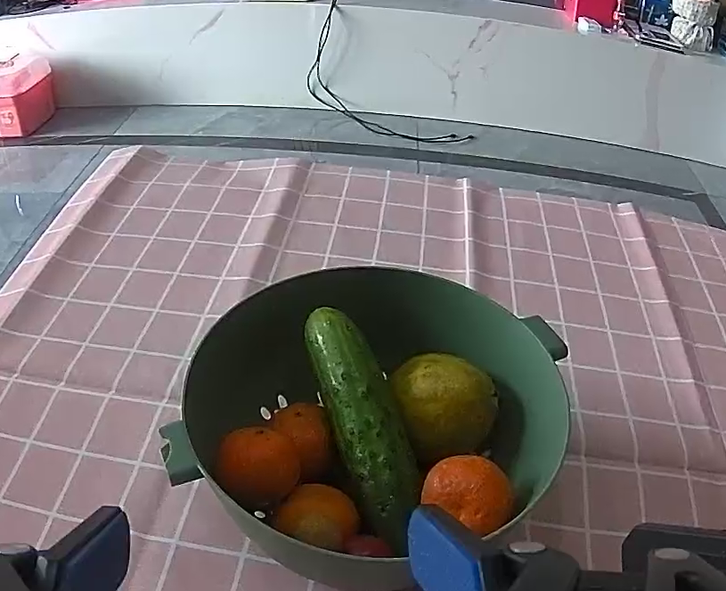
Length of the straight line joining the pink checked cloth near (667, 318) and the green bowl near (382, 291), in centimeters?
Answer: 26.9
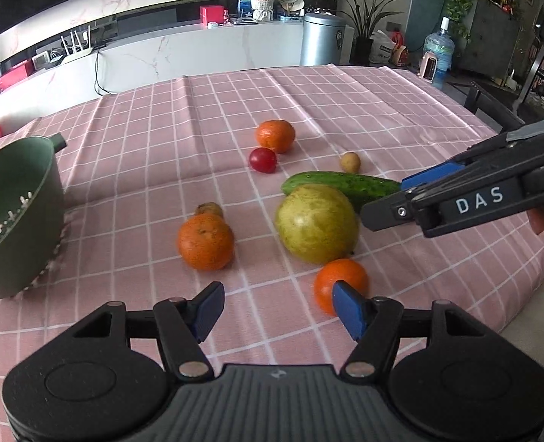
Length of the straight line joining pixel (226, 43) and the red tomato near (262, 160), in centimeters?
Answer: 150.4
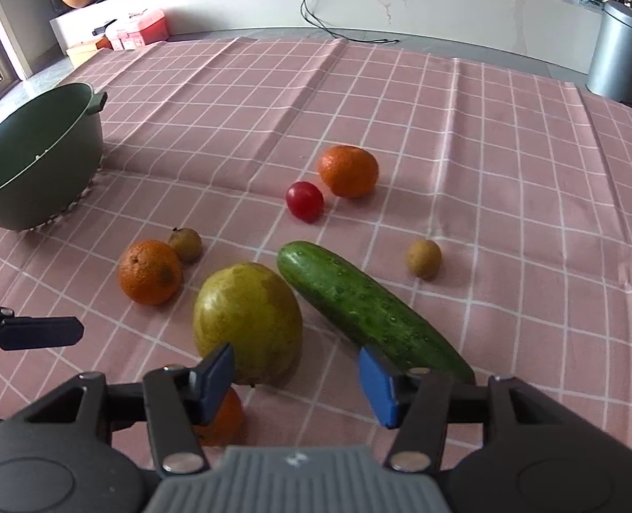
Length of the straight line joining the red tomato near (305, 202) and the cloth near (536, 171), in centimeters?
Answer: 22.3
